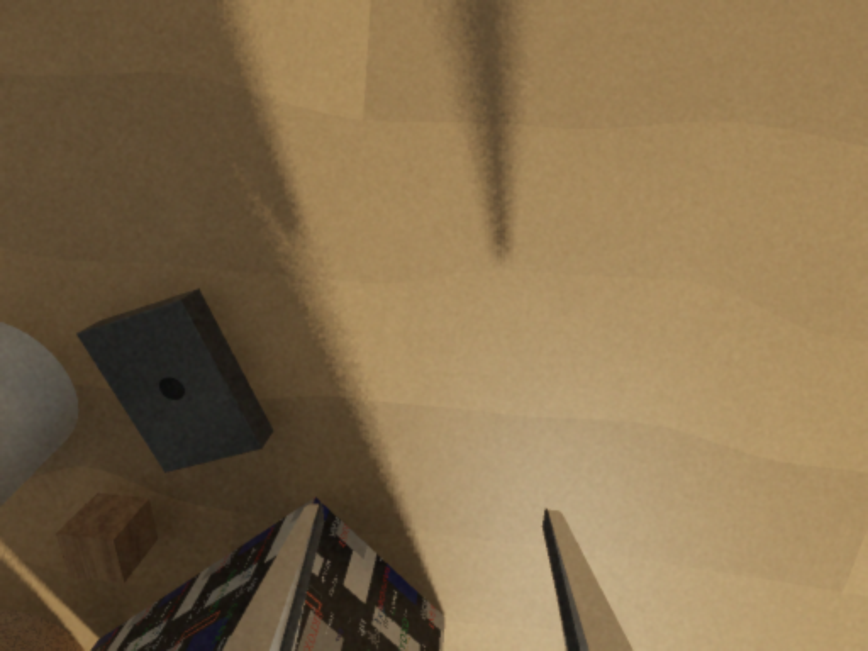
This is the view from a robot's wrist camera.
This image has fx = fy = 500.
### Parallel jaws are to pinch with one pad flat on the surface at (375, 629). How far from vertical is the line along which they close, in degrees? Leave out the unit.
90

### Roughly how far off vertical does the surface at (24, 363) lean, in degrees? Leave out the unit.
7

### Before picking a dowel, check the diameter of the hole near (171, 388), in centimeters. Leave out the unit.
1.0

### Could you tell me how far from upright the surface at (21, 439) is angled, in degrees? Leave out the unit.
7

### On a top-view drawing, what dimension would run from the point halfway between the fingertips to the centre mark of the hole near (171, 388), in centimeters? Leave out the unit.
9.9

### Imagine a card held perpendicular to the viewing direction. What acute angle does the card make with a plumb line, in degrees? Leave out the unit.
67

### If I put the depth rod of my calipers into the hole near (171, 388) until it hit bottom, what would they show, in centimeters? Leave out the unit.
0.6

